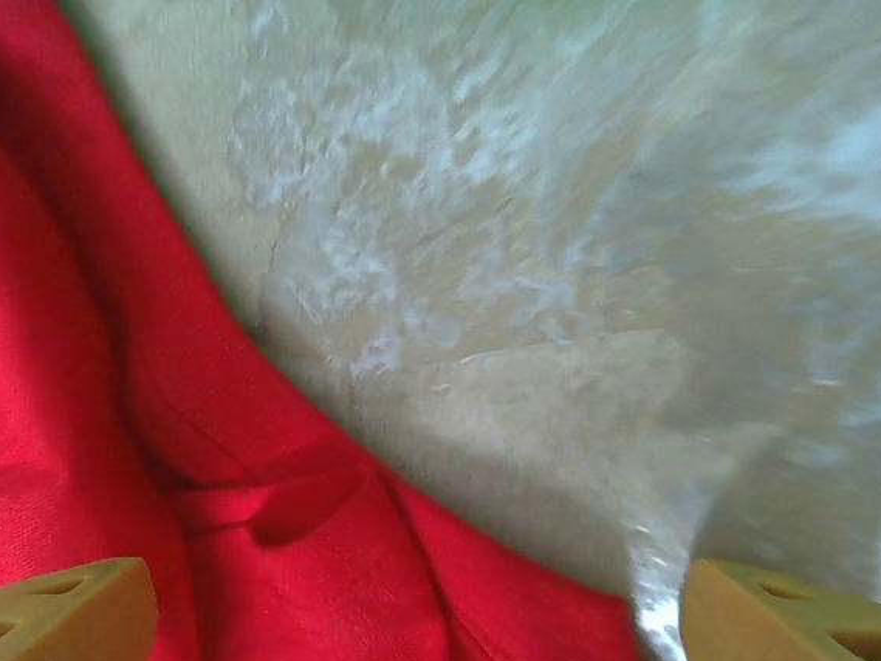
> fingertips to the red cloth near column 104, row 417, forward component along the approach axis only?
It's 2.5 cm.
> Side of the red cloth with respect to the end effector: left or right?
left
